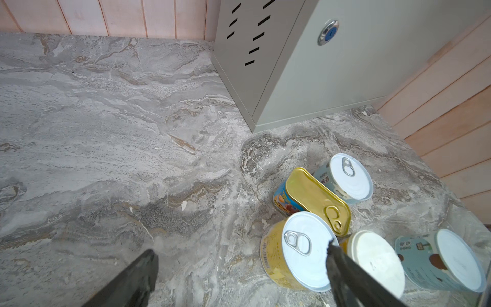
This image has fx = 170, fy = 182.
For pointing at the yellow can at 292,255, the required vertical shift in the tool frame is down.
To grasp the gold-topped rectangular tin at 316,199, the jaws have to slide right.
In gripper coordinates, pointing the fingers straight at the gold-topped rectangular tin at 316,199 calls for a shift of 0.11 metres right and 0.07 metres down.
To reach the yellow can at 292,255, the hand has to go right.
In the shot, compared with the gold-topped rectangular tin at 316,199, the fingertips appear lower.
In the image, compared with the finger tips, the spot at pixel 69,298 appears lower.
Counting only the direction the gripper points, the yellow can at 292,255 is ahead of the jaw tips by 0.06 metres.
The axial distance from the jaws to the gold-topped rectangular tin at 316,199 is 0.13 metres.
